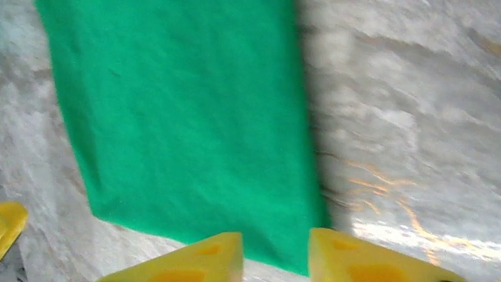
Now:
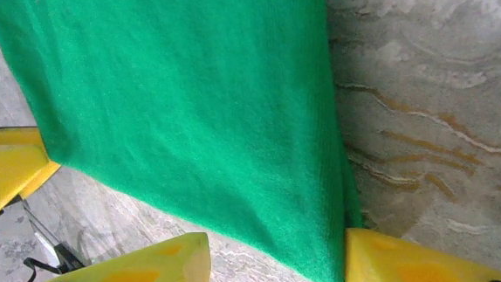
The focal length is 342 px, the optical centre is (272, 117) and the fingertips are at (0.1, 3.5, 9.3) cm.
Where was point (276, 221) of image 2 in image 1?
[281, 237]
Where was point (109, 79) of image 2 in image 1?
[164, 149]
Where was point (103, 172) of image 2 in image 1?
[143, 220]
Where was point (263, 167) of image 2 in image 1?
[272, 201]
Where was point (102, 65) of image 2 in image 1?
[158, 141]
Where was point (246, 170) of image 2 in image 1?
[260, 205]
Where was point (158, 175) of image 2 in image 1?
[194, 217]
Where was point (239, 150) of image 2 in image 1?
[256, 192]
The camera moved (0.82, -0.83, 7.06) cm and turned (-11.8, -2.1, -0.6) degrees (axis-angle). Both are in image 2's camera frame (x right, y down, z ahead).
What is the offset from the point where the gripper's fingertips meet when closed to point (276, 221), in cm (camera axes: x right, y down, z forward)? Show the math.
Same point in image 1: (281, 237)
Lens distortion: small
With the camera's turn undone = (281, 237) rotated by (11.8, 2.1, 0.6) degrees = (292, 162)
Disparity in y = 162 − 221 = -59 px
Pixels from centre = 162 − 117 = 45 px
Depth = (focal length × move down − pixels from centre × move ahead) / disparity = (342 × (-0.83) − 45 × 7.06) / (-59) = (-283.86 − 317.7) / (-59) = -601.56 / (-59) = 10.2 cm
Right of the camera = (x − centre x) × depth / focal length = (276 − 272) × 10.2 / 342 = 0.1 cm
Down from the camera = (y − centre y) × depth / focal length = (221 − 117) × 10.2 / 342 = 3.1 cm
From the fingertips = (right, down, depth) − fingertips = (0.1, 3.1, 10.2) − (0.1, 3.5, 9.3) = (0.0, -0.4, 0.9) cm
Would closing now pinch that exact spot? maybe
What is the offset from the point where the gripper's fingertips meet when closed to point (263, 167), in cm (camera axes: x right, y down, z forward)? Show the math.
Same point in image 1: (272, 201)
Lens distortion: small
With the camera's turn undone = (272, 201) rotated by (11.8, 2.1, 0.6) degrees = (284, 129)
Disparity in y = 129 − 167 = -38 px
Pixels from centre = 129 − 117 = 12 px
Depth = (focal length × move down − pixels from centre × move ahead) / disparity = (342 × (-0.83) − 12 × 7.06) / (-38) = (-283.86 − 84.72) / (-38) = -368.58 / (-38) = 9.7 cm
Right of the camera = (x − centre x) × depth / focal length = (263 − 272) × 9.7 / 342 = -0.3 cm
Down from the camera = (y − centre y) × depth / focal length = (167 − 117) × 9.7 / 342 = 1.4 cm
From the fingertips = (right, down, depth) − fingertips = (-0.3, 1.4, 9.7) − (0.1, 3.5, 9.3) = (-0.4, -2.1, 0.4) cm
Would closing now pinch that exact spot? maybe
